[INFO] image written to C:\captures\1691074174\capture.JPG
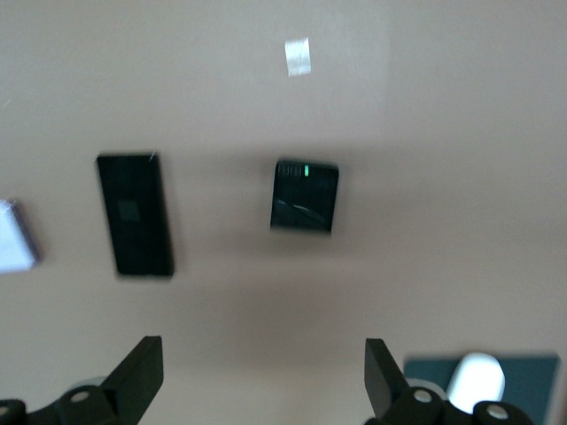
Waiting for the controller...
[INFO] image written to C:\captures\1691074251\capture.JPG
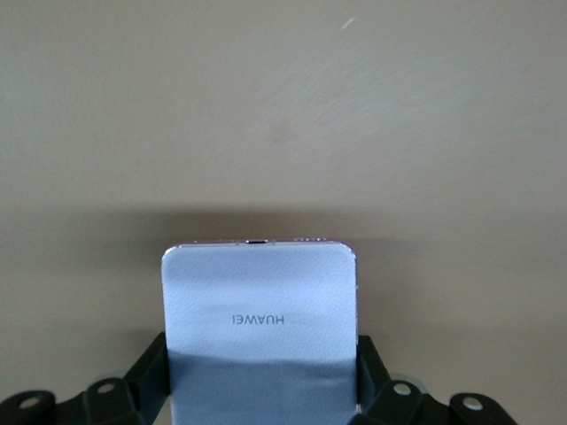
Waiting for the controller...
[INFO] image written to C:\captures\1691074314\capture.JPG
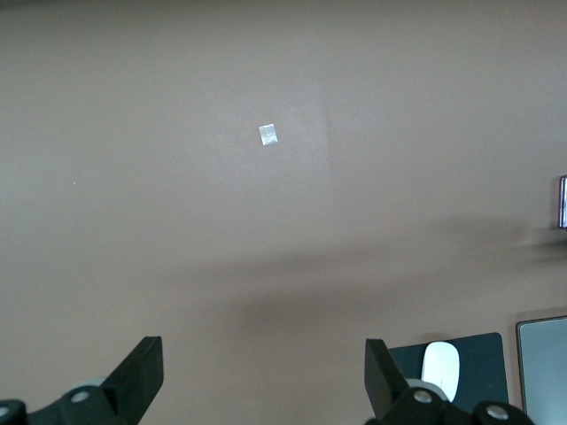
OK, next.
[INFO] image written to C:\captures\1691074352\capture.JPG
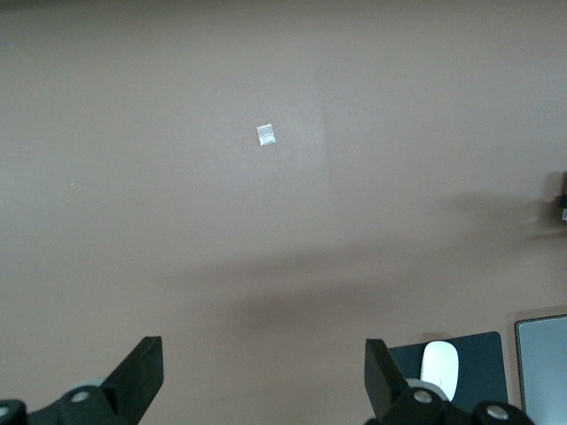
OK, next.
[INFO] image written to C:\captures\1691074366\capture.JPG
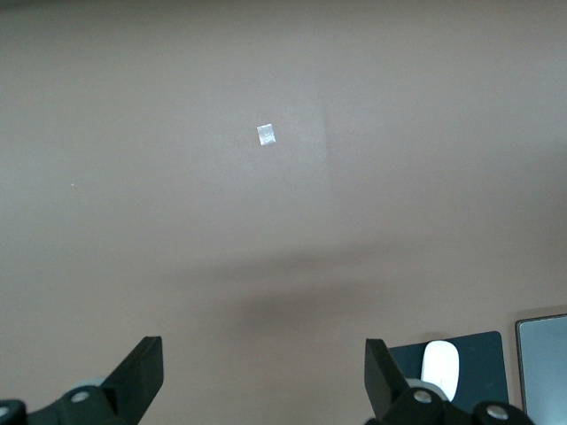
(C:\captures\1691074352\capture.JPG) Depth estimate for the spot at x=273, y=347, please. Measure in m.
~0.578 meters.
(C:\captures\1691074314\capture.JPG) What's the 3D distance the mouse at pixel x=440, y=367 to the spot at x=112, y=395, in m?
~0.580 meters.
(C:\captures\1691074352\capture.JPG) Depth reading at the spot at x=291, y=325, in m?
~0.574 meters.
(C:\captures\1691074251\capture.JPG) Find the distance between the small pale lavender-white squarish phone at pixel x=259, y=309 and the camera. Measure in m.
~0.126 meters.
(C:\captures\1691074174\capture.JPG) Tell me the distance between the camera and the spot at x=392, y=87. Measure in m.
~0.356 meters.
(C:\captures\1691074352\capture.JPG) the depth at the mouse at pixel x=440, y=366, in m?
~0.563 meters.
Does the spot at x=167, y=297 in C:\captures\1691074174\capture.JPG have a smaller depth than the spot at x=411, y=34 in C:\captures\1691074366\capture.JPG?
Yes.
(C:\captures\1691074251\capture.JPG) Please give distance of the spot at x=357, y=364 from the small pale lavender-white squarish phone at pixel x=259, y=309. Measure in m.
~0.046 meters.
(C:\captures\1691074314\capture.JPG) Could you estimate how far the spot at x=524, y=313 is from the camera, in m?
~0.573 meters.
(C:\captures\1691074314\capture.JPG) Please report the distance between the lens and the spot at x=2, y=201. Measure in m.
~0.553 meters.
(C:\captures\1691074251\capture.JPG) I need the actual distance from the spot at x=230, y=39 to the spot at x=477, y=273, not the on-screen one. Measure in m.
~0.165 meters.
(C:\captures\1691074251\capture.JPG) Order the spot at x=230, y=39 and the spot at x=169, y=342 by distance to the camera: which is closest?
The spot at x=169, y=342.
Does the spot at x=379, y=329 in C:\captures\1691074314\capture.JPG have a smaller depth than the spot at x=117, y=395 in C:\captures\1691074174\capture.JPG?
No.
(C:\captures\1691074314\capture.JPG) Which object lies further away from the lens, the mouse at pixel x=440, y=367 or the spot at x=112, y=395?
The mouse at pixel x=440, y=367.
